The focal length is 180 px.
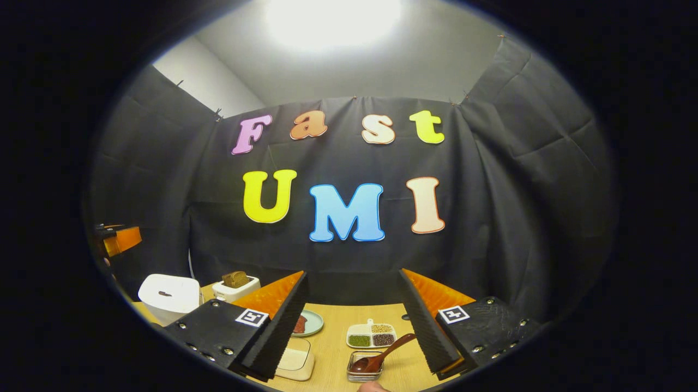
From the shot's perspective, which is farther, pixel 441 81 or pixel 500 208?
pixel 441 81

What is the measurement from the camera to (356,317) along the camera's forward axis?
0.54 meters

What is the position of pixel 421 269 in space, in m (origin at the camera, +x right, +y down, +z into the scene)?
(0.332, 0.373, 0.704)

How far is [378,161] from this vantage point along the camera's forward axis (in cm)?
84.7

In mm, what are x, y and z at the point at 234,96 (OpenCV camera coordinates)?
(-1612, -1608, 1615)

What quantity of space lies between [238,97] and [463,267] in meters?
3.09

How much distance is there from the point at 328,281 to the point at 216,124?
149.7 cm

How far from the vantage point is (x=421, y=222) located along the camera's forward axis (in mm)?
753

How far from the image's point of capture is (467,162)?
75.7 cm

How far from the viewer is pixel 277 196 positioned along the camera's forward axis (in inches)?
32.69

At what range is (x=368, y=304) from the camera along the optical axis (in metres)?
0.69

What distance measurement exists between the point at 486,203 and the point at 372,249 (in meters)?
0.61

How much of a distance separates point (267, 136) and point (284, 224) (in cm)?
61.3

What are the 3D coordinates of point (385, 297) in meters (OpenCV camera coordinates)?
(0.165, 0.529, 0.689)

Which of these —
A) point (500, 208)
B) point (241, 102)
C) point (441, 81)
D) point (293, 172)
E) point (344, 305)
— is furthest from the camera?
point (241, 102)

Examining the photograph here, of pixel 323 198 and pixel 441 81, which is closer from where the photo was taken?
pixel 323 198

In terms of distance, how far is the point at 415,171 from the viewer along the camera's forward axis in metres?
0.82

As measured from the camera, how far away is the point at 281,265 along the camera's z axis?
0.76m

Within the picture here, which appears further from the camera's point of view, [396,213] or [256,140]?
[256,140]

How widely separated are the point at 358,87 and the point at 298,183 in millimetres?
1980

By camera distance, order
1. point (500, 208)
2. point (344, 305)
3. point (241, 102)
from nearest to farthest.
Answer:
point (500, 208) → point (344, 305) → point (241, 102)

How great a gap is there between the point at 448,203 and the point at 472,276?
429 millimetres

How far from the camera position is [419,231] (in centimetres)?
74.5
